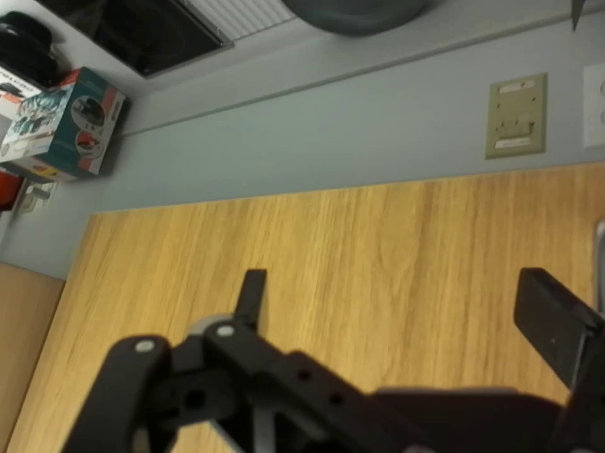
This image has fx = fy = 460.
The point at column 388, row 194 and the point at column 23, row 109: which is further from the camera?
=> The point at column 23, row 109.
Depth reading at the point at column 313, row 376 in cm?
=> Approx. 9.1cm.
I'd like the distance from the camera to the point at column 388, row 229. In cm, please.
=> Approx. 24.4cm.
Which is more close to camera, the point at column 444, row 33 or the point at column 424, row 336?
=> The point at column 424, row 336.
